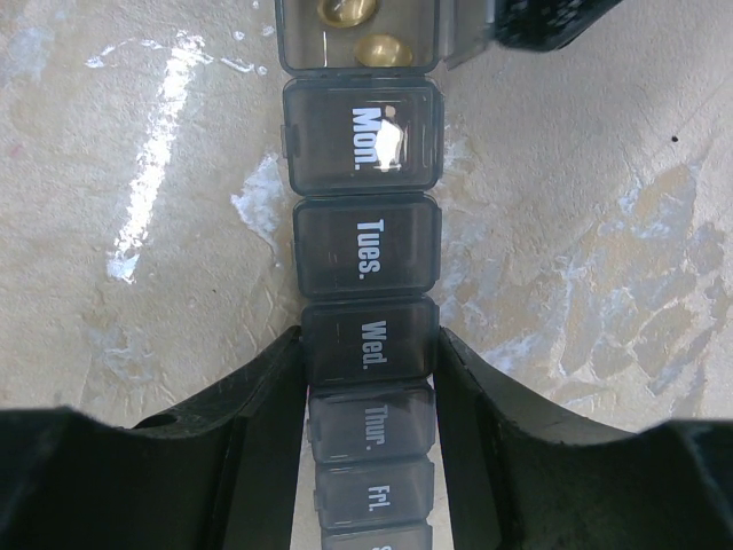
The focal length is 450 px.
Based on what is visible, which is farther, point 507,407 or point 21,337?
point 21,337

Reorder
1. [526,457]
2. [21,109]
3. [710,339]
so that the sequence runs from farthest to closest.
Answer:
1. [710,339]
2. [21,109]
3. [526,457]

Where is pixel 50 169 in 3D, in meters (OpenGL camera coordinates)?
(-0.091, 0.032, -0.124)

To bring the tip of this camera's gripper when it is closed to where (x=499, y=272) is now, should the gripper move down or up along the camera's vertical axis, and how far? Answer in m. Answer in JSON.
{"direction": "up", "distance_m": 0.021}

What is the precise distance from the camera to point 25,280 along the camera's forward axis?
134 millimetres

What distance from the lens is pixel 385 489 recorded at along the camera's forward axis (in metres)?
0.145

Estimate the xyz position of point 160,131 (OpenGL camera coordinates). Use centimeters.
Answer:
(-6.0, 4.2, -12.5)

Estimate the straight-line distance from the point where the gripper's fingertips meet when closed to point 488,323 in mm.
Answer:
43

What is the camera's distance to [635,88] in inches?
5.44

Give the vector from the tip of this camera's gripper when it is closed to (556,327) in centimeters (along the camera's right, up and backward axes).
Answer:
(6.7, 0.1, -1.4)

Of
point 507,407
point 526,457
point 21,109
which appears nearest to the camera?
point 526,457

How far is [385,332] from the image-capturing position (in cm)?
12.8

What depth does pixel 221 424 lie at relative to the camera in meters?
0.069

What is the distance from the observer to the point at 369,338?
128 millimetres

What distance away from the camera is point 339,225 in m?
0.116

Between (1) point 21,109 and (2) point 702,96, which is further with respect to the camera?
(2) point 702,96

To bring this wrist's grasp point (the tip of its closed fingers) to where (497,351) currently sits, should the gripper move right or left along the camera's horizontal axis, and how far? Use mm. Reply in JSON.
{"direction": "right", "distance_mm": 46}

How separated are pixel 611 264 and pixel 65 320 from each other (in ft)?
0.596

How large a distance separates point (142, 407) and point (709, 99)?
213 mm

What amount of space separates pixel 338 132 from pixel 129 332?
3.70 inches

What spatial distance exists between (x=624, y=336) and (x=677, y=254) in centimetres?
3.5

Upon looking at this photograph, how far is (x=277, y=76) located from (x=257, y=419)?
0.305ft

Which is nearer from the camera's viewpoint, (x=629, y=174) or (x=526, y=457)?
(x=526, y=457)

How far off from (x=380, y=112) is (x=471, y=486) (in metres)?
0.087

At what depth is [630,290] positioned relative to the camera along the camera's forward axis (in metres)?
0.163

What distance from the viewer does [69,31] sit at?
114mm

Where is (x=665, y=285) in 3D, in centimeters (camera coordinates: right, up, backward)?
(10.7, -0.1, -16.4)
